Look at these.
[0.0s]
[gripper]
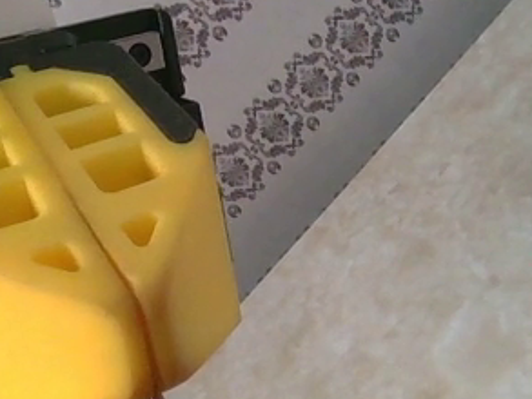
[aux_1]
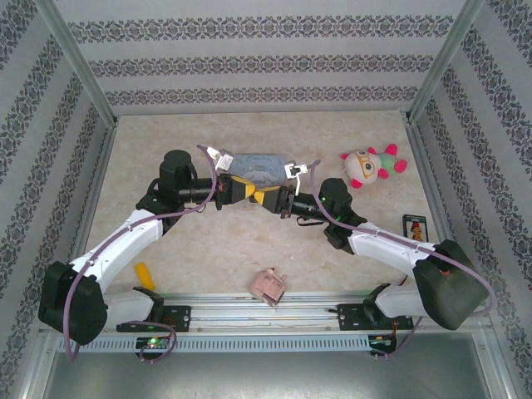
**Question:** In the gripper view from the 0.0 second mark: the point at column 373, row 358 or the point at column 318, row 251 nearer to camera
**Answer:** the point at column 373, row 358

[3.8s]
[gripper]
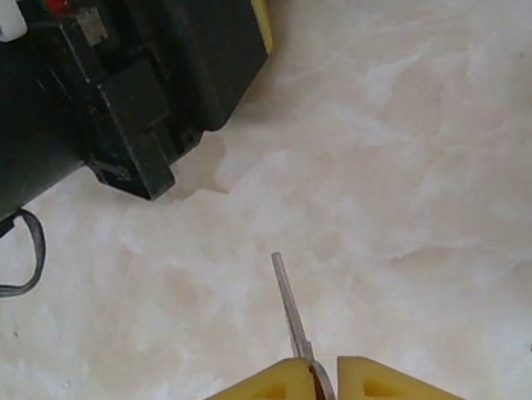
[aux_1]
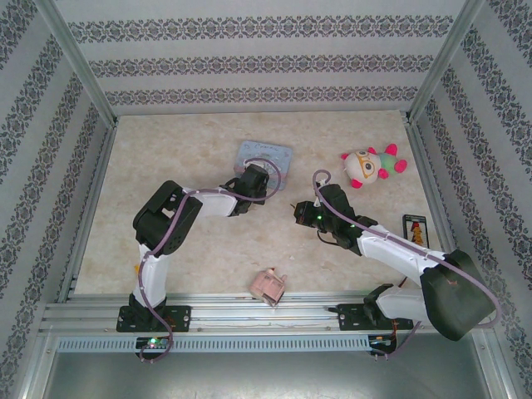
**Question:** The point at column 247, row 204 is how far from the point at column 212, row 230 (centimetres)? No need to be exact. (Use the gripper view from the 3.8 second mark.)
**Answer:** 2 centimeters

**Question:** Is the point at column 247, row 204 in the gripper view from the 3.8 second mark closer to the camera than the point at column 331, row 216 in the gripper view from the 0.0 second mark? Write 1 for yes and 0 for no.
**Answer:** 1

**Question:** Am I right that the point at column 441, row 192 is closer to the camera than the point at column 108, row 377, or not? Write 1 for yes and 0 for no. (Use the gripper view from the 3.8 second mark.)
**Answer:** 1

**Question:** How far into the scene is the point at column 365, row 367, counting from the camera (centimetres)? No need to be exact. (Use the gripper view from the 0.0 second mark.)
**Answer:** 49 centimeters

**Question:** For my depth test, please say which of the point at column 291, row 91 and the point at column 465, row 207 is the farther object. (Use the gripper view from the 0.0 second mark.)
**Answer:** the point at column 291, row 91

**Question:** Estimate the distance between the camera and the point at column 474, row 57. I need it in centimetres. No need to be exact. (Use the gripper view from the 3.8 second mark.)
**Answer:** 18 centimeters

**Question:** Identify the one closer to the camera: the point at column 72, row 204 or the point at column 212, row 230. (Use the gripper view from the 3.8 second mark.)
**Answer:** the point at column 212, row 230

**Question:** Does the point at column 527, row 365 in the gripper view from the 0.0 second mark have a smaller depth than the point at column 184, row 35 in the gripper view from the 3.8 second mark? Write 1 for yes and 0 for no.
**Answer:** 0

